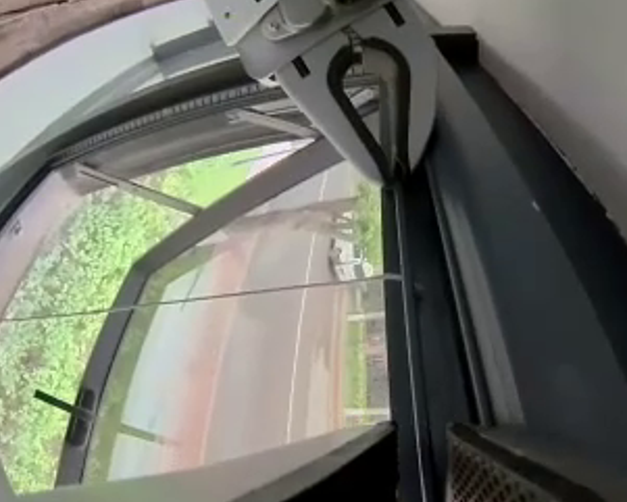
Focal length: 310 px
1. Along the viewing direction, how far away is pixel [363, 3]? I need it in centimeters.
Maybe 13.9 centimeters.
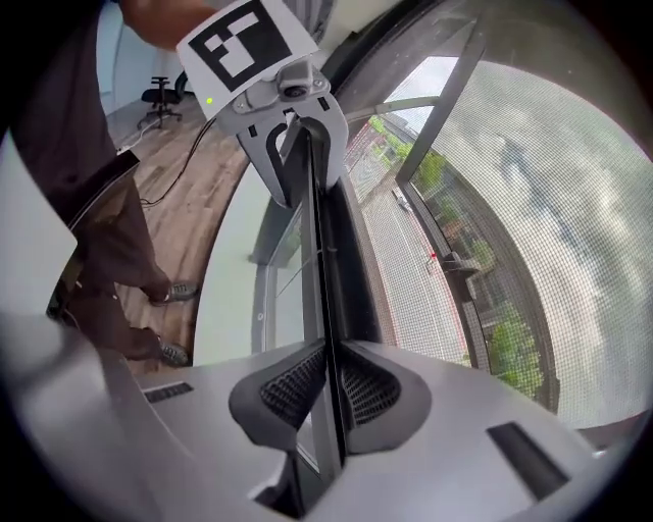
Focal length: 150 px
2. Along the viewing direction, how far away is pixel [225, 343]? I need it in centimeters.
Maybe 67.4 centimeters.
